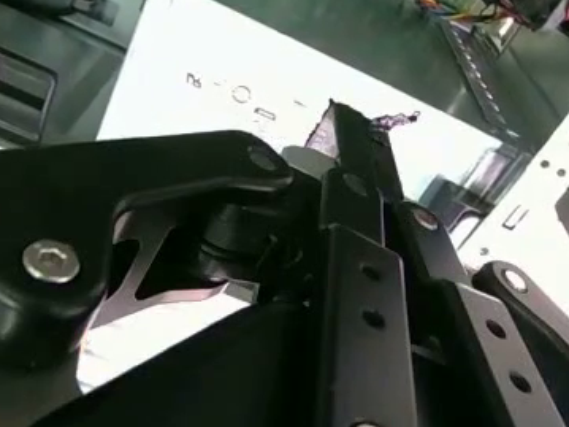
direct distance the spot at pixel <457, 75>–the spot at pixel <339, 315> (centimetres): 20.7
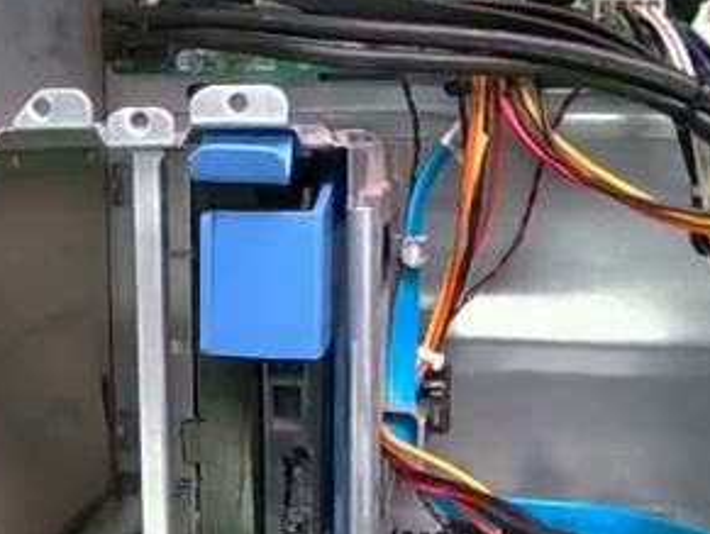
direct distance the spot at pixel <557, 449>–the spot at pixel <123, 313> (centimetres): 15.5
